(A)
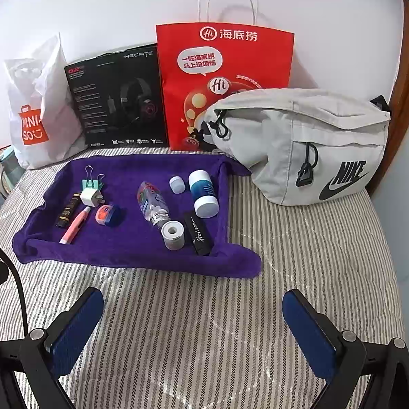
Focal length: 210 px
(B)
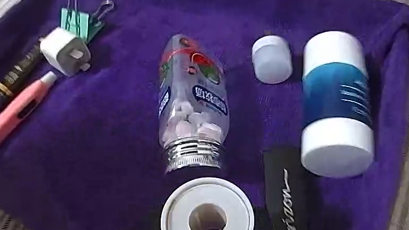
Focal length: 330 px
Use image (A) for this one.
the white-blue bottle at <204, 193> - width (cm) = 3.4
